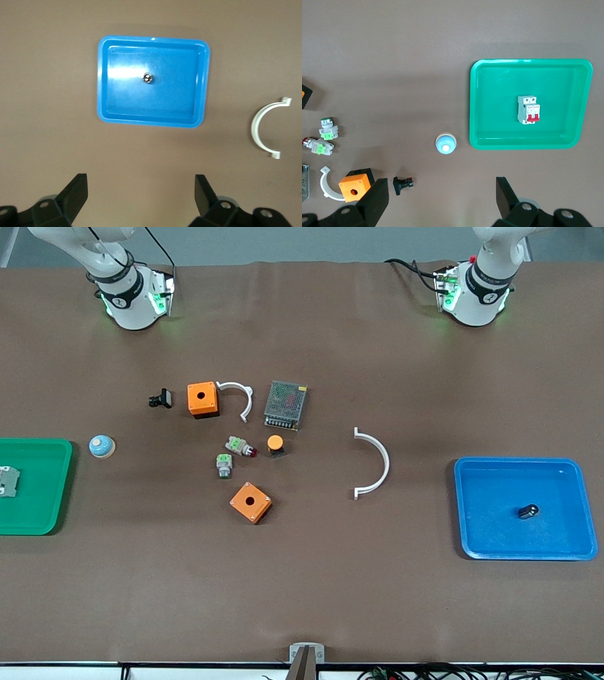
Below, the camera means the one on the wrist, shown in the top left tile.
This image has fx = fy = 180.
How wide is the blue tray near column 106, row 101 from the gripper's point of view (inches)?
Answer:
roughly 13.2 in
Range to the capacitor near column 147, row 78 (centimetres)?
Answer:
roughly 53.3 cm
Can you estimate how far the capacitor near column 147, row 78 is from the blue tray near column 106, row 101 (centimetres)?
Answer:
roughly 16.2 cm
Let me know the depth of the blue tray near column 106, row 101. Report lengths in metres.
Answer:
roughly 0.595 m
